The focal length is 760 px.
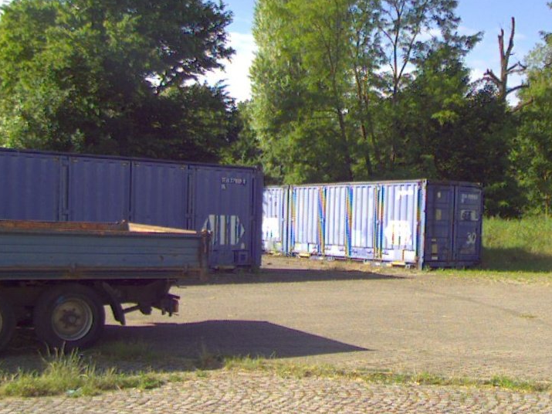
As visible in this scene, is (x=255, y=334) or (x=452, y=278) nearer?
(x=255, y=334)

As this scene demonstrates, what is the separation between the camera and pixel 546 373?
7510 mm

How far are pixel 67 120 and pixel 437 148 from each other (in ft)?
60.5

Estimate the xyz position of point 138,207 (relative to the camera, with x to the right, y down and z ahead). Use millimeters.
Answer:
(-3140, 15, 17597)

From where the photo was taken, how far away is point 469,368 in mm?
7707

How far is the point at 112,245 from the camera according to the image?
28.4ft

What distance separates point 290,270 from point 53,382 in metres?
11.4

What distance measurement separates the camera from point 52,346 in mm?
8492

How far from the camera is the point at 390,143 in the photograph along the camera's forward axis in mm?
39539

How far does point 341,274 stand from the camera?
683 inches

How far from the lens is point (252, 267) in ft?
60.2

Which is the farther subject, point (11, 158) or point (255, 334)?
point (11, 158)

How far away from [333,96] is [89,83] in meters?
11.6

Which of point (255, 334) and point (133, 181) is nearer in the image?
point (255, 334)

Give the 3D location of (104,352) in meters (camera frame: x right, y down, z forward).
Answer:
(-1.84, 1.51, 8.14)

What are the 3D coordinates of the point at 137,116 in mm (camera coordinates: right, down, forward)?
(-6596, -4157, 36962)

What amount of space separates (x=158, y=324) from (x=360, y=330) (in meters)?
2.69

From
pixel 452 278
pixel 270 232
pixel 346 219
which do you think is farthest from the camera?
pixel 270 232

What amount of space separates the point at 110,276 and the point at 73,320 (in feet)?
5.03

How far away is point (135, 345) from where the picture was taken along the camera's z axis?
27.6ft

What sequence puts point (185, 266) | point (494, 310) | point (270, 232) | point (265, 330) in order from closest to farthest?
point (185, 266) < point (265, 330) < point (494, 310) < point (270, 232)

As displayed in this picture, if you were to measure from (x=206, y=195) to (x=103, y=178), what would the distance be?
8.56 ft

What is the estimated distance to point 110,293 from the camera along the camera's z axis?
8.81 metres
